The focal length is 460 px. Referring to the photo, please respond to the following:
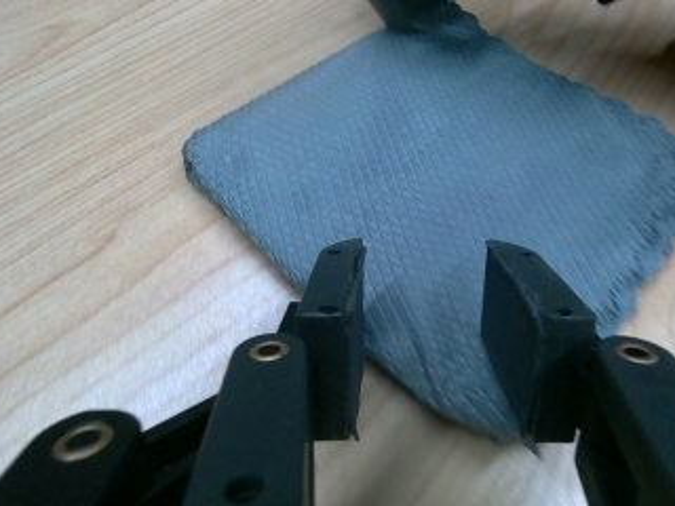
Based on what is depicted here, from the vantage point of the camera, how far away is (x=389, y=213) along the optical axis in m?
0.126

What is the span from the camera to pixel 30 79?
0.161 meters

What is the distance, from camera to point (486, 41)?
0.540 feet

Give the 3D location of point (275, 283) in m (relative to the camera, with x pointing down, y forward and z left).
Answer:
(0.008, 0.117, 0.015)

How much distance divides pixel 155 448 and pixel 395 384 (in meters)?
0.057

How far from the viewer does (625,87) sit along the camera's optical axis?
158 millimetres

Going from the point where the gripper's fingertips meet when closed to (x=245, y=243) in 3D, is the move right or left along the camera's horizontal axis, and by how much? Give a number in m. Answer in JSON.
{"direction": "left", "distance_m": 0.045}

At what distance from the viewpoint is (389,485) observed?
0.311 ft

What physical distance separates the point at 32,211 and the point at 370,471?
0.373 feet

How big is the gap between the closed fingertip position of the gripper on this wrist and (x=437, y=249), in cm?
1.0

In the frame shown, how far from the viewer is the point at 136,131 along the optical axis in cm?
14.9

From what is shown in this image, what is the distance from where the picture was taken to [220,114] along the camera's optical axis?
0.498ft

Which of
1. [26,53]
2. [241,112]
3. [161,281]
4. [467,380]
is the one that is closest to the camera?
[467,380]

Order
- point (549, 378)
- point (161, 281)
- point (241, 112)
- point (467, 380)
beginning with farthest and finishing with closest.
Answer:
point (241, 112) → point (161, 281) → point (467, 380) → point (549, 378)

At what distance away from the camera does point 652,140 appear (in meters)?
0.138

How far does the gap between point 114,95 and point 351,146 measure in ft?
0.269

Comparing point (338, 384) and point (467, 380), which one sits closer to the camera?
point (338, 384)

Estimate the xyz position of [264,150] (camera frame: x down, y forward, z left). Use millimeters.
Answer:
(-30, 137, 21)

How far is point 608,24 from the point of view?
0.177 m

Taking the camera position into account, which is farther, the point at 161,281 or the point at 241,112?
the point at 241,112

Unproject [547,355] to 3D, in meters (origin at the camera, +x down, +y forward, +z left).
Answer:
(0.016, 0.069, -0.033)

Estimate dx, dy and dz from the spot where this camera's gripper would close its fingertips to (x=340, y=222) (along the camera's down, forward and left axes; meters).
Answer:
(-0.014, 0.001, 0.020)

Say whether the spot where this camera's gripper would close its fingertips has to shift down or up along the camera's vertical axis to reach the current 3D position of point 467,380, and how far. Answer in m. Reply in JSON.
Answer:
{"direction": "down", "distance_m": 0.021}

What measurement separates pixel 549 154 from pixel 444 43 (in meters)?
0.059

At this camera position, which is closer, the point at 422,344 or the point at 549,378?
the point at 549,378

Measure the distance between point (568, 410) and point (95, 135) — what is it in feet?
0.489

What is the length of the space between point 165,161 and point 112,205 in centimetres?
2.0
